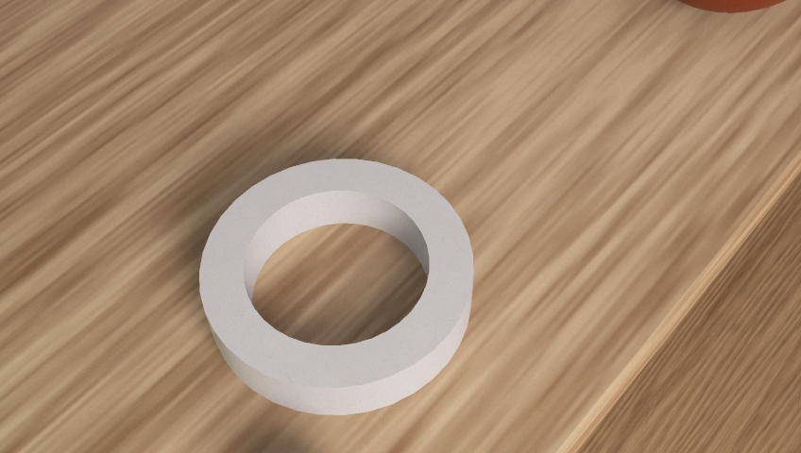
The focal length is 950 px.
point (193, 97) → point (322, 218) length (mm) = 106
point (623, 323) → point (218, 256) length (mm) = 170
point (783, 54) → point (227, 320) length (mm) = 314
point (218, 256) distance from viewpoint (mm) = 392
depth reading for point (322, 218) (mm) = 425
